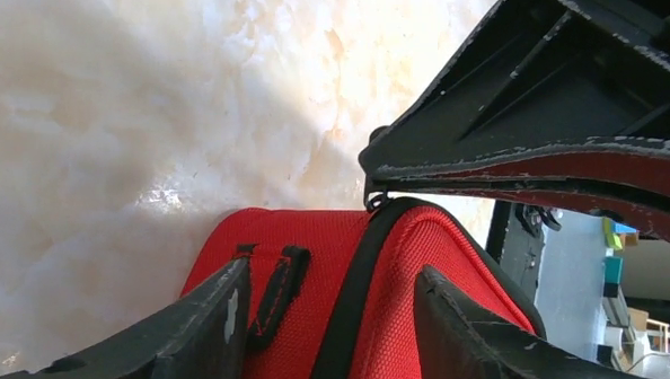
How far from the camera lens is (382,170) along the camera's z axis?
0.172 meters

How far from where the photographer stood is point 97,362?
7.2cm

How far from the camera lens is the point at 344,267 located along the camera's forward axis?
0.514 feet

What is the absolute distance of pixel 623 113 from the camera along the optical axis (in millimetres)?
135

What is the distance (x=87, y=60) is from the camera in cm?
18.0

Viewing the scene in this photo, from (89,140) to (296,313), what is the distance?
0.329 ft

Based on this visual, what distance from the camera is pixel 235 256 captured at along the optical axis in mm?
192

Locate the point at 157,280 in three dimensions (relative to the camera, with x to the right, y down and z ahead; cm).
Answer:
(-7.3, 3.8, 19.8)

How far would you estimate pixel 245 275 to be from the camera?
0.135 m

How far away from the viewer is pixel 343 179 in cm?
30.2

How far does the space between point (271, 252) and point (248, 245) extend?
0.016 metres

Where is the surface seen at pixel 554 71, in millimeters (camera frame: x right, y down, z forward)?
(67, -36, 152)

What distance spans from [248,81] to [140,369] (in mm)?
192

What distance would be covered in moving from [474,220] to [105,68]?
363mm

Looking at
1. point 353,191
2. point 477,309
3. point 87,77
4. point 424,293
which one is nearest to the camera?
point 477,309

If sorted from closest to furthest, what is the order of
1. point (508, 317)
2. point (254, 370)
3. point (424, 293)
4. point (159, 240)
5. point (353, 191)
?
point (424, 293), point (254, 370), point (159, 240), point (508, 317), point (353, 191)

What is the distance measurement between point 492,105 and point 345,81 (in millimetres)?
163

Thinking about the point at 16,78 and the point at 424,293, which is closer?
the point at 424,293

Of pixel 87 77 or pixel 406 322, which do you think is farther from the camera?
pixel 87 77

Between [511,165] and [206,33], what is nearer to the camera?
[511,165]

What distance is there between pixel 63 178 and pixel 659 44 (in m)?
0.186

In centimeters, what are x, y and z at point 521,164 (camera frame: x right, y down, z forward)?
(5.4, -0.7, 14.2)

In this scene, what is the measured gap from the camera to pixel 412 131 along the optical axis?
6.78 inches
